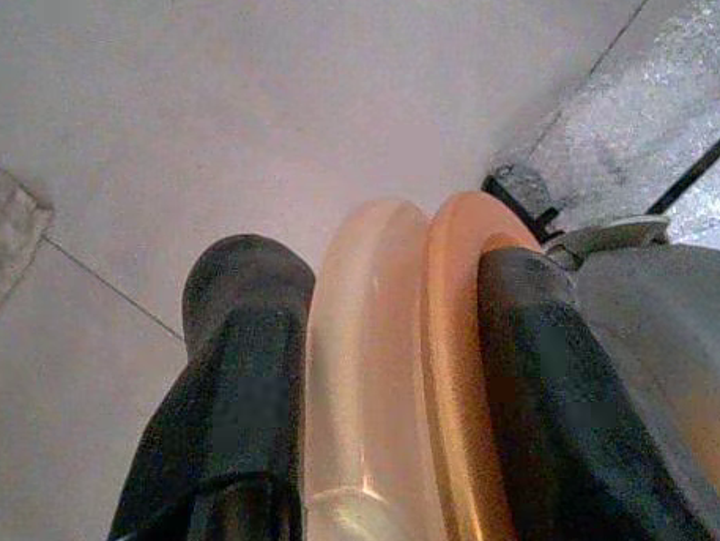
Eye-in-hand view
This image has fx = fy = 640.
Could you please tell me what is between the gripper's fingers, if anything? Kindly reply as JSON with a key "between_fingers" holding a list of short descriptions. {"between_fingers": ["pale, round-edged item", "orange, round-edged item"]}
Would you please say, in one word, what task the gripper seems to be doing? Grasping
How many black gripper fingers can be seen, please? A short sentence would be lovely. There are two black gripper fingers.
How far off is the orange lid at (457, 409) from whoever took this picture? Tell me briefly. 7.3 cm.
